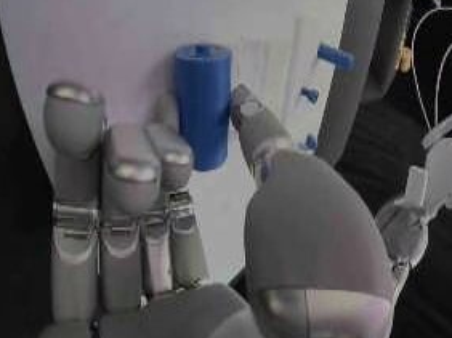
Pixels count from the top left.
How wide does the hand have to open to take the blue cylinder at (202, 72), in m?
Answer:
Close to 0.027 m.
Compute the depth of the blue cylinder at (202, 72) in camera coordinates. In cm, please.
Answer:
10.3 cm or so.
